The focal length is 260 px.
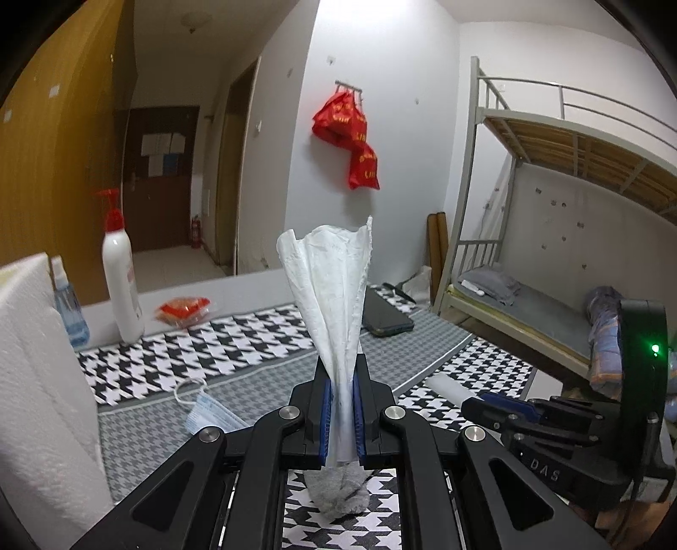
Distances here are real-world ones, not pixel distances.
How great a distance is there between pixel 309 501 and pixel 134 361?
0.257 metres

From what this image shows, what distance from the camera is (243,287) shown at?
0.470 meters

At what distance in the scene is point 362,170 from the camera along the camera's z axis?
1.390 meters

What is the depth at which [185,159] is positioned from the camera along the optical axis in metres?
2.738

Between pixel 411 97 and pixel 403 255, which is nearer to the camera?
pixel 411 97

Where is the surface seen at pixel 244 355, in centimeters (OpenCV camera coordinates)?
(-11.6, 7.3, 29.4)

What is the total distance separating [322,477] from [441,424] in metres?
0.131

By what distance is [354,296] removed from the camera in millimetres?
125

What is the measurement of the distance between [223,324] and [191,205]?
3.586m

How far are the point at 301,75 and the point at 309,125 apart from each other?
0.321 m

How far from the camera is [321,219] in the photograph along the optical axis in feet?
4.791

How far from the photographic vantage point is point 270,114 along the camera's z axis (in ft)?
4.293

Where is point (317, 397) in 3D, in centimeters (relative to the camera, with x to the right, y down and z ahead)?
(-0.8, 3.6, 8.6)

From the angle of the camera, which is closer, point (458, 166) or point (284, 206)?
point (284, 206)

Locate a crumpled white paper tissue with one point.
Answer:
[334, 288]

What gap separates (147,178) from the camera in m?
2.490

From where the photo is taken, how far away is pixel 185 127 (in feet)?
8.278

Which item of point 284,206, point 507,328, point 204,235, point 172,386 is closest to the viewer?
point 172,386
